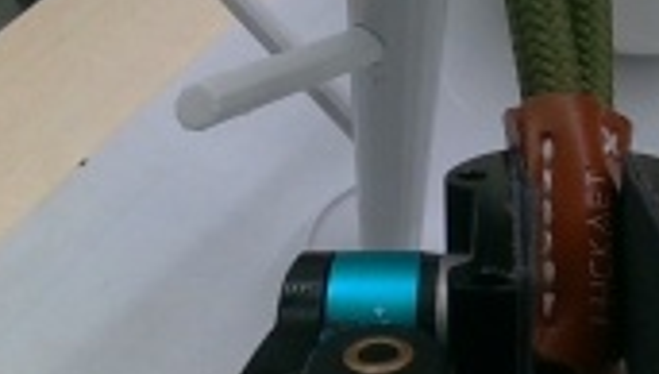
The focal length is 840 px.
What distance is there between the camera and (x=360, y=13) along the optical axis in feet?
0.527

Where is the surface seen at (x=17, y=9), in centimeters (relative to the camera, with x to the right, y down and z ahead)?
(-39.6, -23.1, 118.1)

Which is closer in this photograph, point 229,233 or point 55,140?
point 229,233

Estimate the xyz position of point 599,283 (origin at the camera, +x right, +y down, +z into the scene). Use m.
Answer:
(0.032, 0.011, 0.095)

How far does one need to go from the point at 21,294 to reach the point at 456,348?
0.795 ft

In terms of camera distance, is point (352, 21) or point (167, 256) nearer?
point (352, 21)

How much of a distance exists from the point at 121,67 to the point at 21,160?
53 mm

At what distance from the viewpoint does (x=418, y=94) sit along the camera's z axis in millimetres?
182

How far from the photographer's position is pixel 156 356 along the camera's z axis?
27.9 centimetres

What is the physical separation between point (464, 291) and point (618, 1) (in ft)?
0.680

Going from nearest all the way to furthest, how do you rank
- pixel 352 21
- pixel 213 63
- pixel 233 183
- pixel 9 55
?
1. pixel 352 21
2. pixel 233 183
3. pixel 213 63
4. pixel 9 55

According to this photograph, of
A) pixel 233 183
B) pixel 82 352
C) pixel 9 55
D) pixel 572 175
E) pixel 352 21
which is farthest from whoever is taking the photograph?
pixel 9 55

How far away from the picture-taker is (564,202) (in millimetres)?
100

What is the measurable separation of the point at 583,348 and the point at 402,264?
0.026m

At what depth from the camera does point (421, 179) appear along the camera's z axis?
21.7 cm

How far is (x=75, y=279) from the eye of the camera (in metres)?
0.294

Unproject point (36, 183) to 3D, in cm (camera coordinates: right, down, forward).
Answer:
(-10.5, -0.1, 33.5)

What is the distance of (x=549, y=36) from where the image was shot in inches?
4.19

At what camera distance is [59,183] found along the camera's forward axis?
312mm

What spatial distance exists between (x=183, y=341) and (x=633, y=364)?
0.209 meters

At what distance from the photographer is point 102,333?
0.285 metres

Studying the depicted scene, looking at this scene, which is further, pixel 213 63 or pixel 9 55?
pixel 9 55

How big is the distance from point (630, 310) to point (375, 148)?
0.114m
